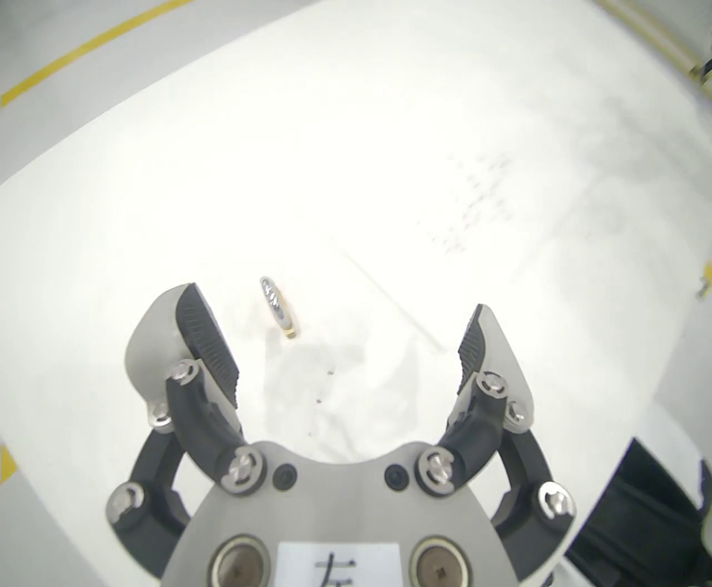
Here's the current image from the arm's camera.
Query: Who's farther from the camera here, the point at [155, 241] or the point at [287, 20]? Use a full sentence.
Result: Measured from the camera, the farther of the point at [155, 241] and the point at [287, 20] is the point at [287, 20].
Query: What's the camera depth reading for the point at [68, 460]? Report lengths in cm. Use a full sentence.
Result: The point at [68, 460] sits 17.7 cm from the camera.
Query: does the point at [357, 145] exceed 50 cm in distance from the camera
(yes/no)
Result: no
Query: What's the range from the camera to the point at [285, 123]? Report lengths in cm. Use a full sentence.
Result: The range from the camera to the point at [285, 123] is 26.0 cm.
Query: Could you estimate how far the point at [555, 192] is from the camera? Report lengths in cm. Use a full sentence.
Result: The point at [555, 192] appears at a camera distance of 28.2 cm.
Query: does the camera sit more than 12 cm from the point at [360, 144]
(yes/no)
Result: yes
